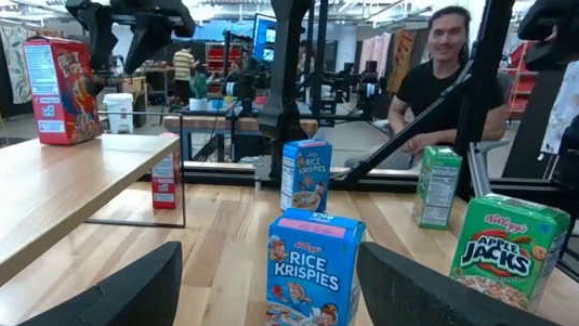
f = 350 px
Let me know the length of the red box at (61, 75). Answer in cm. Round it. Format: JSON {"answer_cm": 12}
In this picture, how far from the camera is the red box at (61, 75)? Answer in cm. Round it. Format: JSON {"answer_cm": 42}
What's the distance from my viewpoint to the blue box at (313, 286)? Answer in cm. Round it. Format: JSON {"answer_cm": 29}
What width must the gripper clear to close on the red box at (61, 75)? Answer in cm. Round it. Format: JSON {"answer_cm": 8}
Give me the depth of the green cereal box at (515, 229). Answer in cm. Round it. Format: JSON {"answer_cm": 33}
